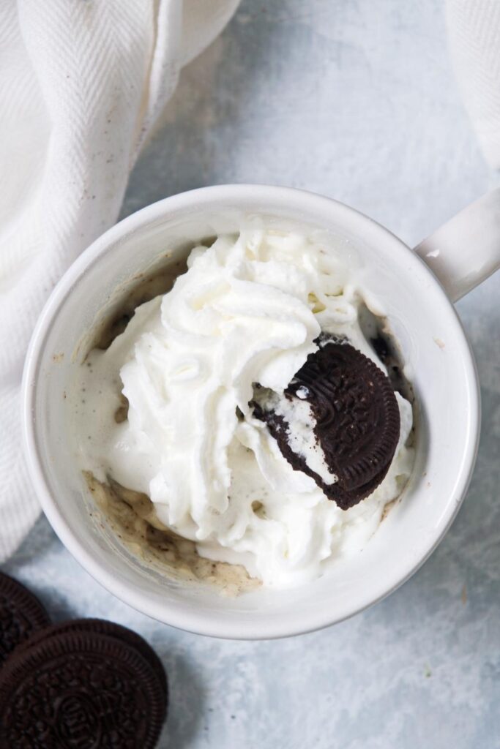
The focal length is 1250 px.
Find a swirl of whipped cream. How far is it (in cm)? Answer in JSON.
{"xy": [214, 413], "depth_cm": 29.6}
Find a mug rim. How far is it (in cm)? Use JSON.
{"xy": [74, 278], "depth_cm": 28.6}
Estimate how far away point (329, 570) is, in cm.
31.1
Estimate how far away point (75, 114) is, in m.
0.329
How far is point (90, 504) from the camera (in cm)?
30.4
